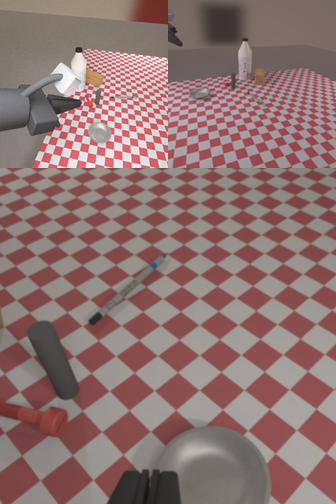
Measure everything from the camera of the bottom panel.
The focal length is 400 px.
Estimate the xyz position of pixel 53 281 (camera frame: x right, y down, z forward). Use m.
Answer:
(-0.130, -0.063, 0.466)

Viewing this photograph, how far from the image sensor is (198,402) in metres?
0.342

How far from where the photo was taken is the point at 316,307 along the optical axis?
1.340ft

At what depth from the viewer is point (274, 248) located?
48.1cm

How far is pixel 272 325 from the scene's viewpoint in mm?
396

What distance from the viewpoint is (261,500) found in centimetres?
26.9

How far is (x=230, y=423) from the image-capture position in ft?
1.070

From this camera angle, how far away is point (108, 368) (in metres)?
0.375

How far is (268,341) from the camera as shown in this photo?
1.253ft

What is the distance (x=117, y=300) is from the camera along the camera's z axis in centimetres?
42.8
